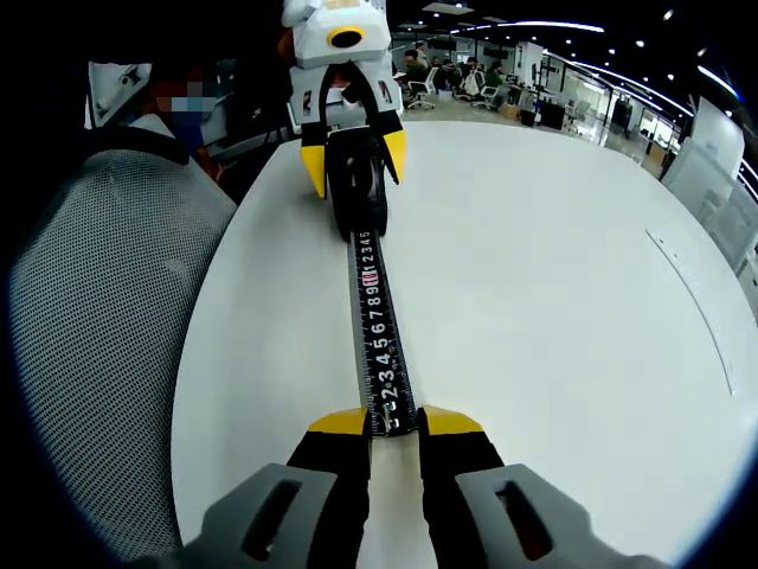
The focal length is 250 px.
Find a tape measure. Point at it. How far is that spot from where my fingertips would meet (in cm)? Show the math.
Where the fingertips would meet: at (396, 406), depth ≈ 12.5 cm
Tape measure: at (383, 370), depth ≈ 13.1 cm
Ahead = object depth - fingertip depth = 13.1 - 12.5 = 0.6 cm
Right of the fingertips ≈ -0.7 cm
Down from the fingertips ≈ -1.9 cm
Total distance = √(ahead² + right² + down²) = √(0.6² + (-0.7)² + (-1.9)²) = 2.1 cm
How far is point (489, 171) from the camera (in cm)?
30.2
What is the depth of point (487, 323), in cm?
15.7
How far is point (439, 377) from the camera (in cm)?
13.7
